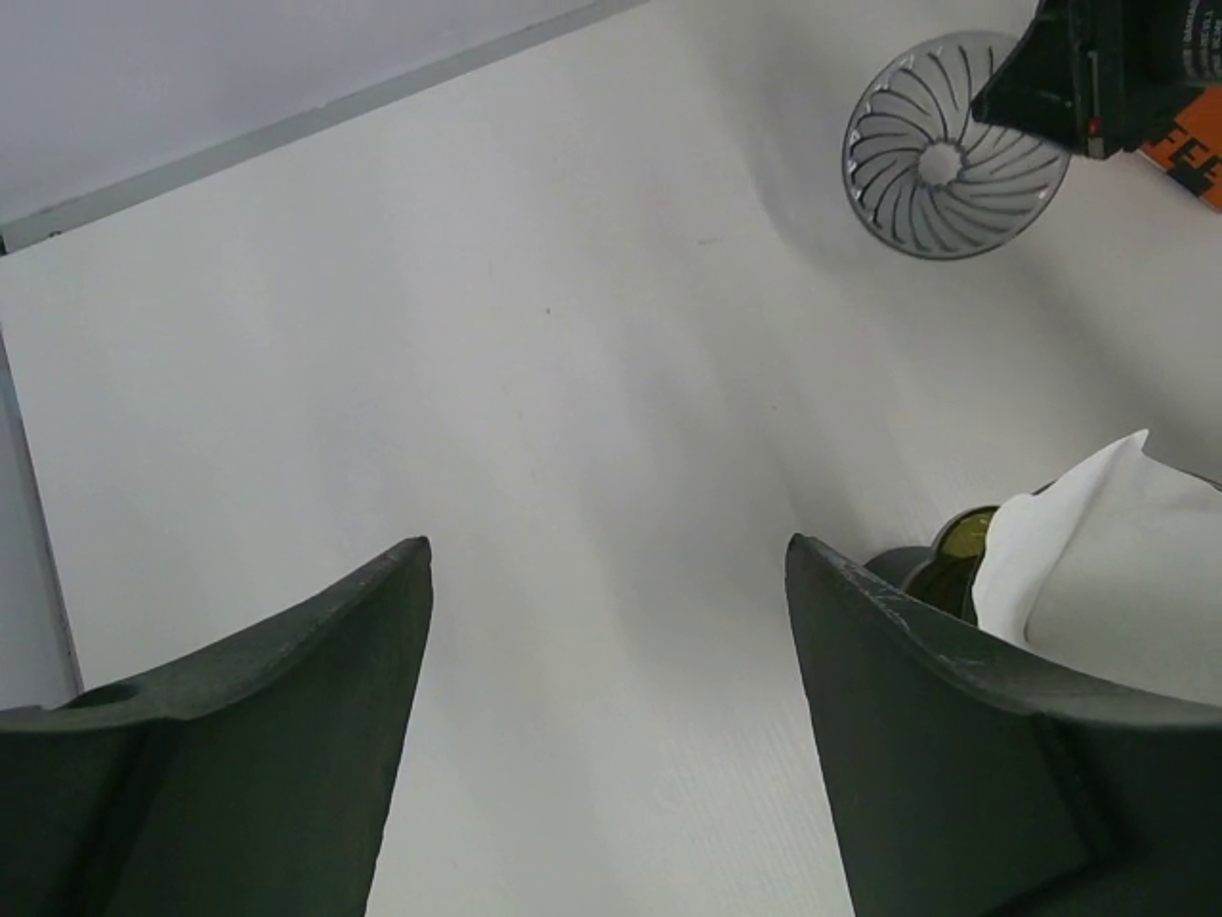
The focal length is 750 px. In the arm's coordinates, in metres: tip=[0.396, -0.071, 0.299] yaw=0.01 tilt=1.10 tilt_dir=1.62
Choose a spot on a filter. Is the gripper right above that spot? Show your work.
Filter: pixel (944, 186)
Going straight down, the gripper lands at: (654, 604)
Error right in the image: about 0.171 m
Error up in the image: about 0.234 m
Image right, in the arm's axes = (cos(yaw), sin(yaw)) = (cos(0.01), sin(0.01)) = (1.000, 0.010)
Image up, in the arm's axes = (-sin(yaw), cos(yaw)) = (-0.010, 1.000)
Move = error right * image right + error up * image up = 0.171 * (1.000, 0.010) + 0.234 * (-0.010, 1.000) = (0.169, 0.236) m
Target = tip + move = (0.396, -0.071) + (0.169, 0.236) = (0.565, 0.165) m
Length of the move = sqrt(0.169^2 + 0.236^2) = 0.290 m
Lined up (within 0.02 m)? 0.290 >= 0.02, so no
